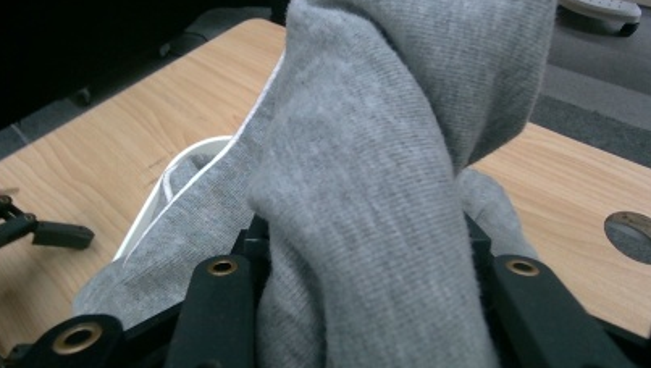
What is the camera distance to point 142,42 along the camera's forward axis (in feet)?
4.71

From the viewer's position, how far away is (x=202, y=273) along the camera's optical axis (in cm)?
7.1

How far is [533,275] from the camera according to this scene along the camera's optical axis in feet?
0.23

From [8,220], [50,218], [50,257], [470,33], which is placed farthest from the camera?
[50,218]

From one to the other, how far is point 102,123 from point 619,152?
4.493 feet

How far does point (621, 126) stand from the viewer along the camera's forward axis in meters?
1.16

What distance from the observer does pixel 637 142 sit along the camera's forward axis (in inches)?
44.04

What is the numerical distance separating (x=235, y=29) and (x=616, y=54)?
5.204 ft

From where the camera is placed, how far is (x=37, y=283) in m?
0.29

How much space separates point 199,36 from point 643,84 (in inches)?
70.48

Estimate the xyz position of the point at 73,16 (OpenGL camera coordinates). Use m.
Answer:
(-0.862, 0.572, -1.186)

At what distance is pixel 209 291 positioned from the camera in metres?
0.07

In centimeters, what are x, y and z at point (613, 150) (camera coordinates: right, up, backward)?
(90.3, 10.4, -110.3)

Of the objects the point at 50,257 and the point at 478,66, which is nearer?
the point at 478,66

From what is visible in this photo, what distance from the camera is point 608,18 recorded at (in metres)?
1.46

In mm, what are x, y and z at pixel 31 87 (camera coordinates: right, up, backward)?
(-1025, 335, -1206)

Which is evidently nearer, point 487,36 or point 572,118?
point 487,36

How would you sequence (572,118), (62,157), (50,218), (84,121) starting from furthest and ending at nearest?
(572,118), (84,121), (62,157), (50,218)

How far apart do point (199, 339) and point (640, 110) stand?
1610 millimetres

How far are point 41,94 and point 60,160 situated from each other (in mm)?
1167

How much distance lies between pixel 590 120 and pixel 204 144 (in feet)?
4.51

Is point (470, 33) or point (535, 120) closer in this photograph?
point (470, 33)

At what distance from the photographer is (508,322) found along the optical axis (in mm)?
64
